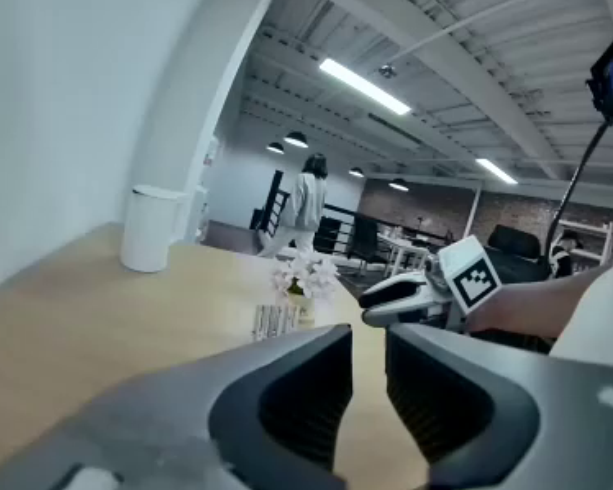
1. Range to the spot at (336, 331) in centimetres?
Somewhere near 11 centimetres.
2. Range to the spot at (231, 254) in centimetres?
Somewhere near 112 centimetres.
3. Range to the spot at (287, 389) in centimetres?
Somewhere near 8 centimetres.
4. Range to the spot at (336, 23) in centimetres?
Somewhere near 206 centimetres.
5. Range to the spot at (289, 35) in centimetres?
Somewhere near 258 centimetres.
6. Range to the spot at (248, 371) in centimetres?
Somewhere near 8 centimetres.
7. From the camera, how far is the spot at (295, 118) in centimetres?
Approximately 434 centimetres.
